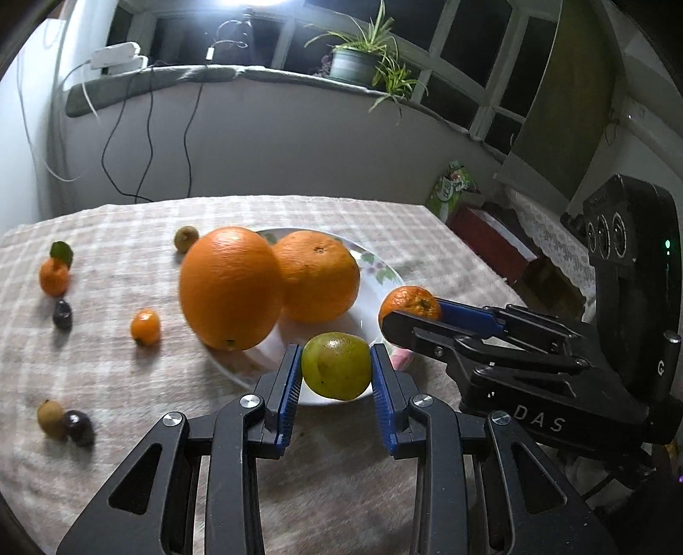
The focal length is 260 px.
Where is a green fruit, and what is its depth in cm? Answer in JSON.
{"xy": [336, 366], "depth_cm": 10.5}
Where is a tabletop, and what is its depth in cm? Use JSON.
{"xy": [128, 376], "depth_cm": 13.4}
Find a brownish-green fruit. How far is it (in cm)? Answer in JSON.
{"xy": [187, 238], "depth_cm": 22.8}
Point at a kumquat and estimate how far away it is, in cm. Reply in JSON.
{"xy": [145, 328], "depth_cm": 14.9}
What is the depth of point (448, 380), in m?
0.205
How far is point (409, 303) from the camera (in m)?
0.145
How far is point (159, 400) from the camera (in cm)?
13.1
